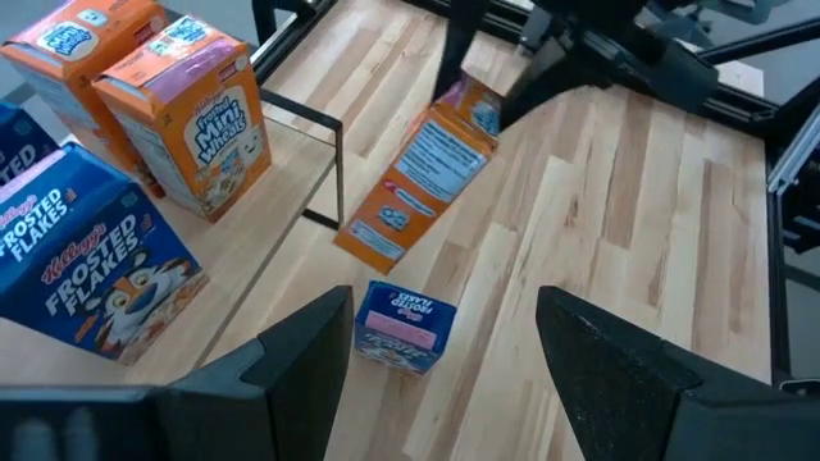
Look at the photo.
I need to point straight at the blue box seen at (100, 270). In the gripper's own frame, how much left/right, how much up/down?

16.2 cm to the left, then 2.9 cm down

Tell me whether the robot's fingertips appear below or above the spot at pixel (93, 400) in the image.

above

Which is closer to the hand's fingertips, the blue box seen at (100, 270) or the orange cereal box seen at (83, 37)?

the blue box

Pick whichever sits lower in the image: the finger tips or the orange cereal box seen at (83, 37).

the finger tips

